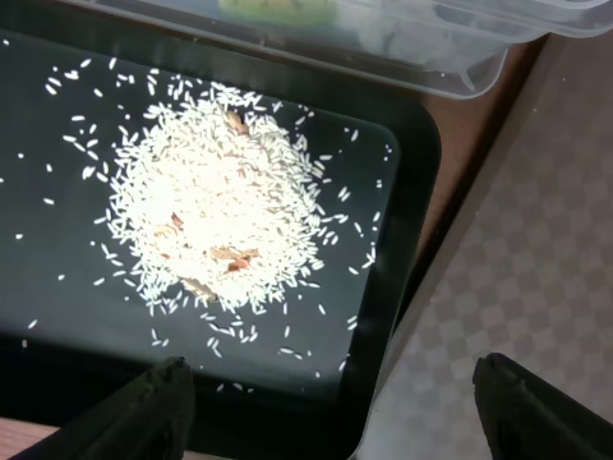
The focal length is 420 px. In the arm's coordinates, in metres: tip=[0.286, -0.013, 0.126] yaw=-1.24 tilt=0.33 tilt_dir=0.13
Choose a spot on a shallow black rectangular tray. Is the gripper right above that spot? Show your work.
Shallow black rectangular tray: at (37, 383)
Spot straight below the gripper: (313, 260)
Offset right in the picture ≈ -0.148 m
Offset up in the picture ≈ -0.065 m
Picture right, in the arm's axes = (cos(yaw), sin(yaw)) = (cos(-1.24), sin(-1.24)) = (0.325, -0.946)
Picture up, in the arm's axes = (-sin(yaw), cos(yaw)) = (0.946, 0.325)
Move = offset right × picture right + offset up × picture up = -0.148 × (0.325, -0.946) + (-0.065) × (0.946, 0.325) = (-0.110, 0.119) m
New position = tip + move = (0.286, -0.013) + (-0.110, 0.119) = (0.176, 0.106) m
Distance to move = √((-0.110)² + 0.119²) = 0.162 m
Lined up (within 0.02 m)? 0.162 ≥ 0.02, so no
